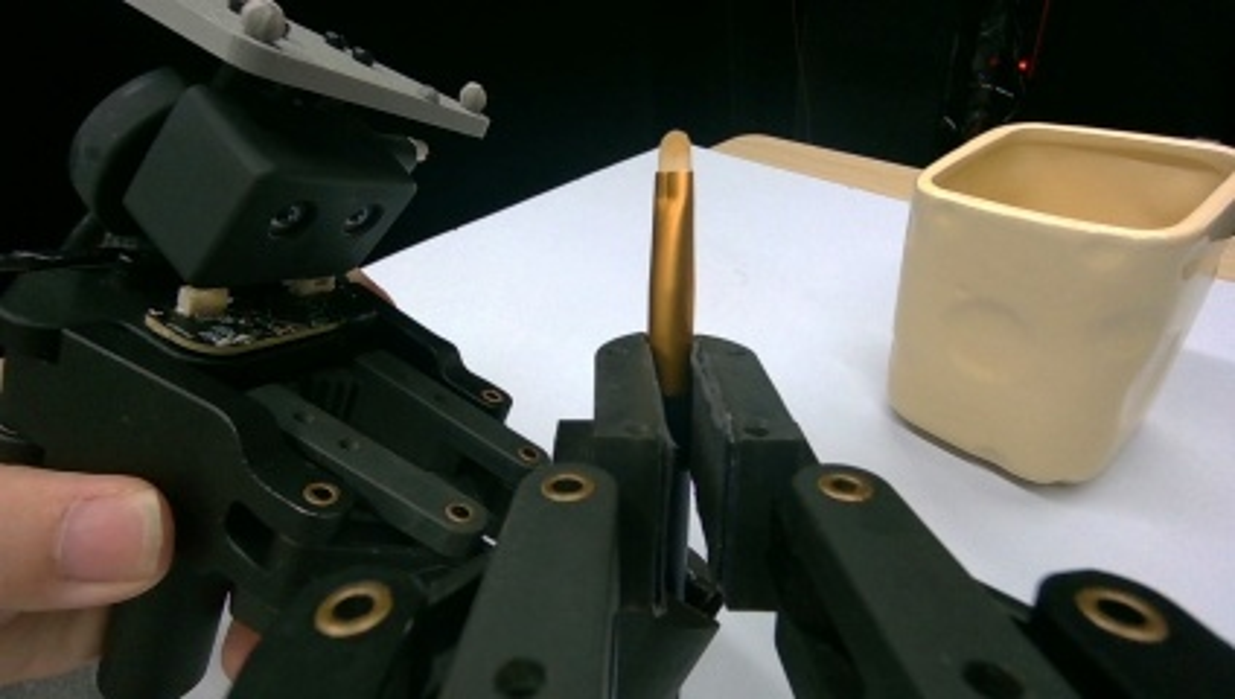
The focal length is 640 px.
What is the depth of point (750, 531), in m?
0.082
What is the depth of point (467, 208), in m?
1.288
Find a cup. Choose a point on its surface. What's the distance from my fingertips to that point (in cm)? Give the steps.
Where the fingertips would meet: at (666, 385), depth ~ 11.2 cm
Cup: at (1064, 292), depth ~ 19.3 cm
Forward = object depth - fingertip depth = 19.3 - 11.2 = 8.1 cm
Right of the fingertips ~ 12.9 cm
Down from the fingertips ~ -2.4 cm
Total distance = sqrt(forward**2 + right**2 + down**2) = sqrt(8.1**2 + 12.9**2 + (-2.4)**2) = 15.4 cm
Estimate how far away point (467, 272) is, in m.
0.463
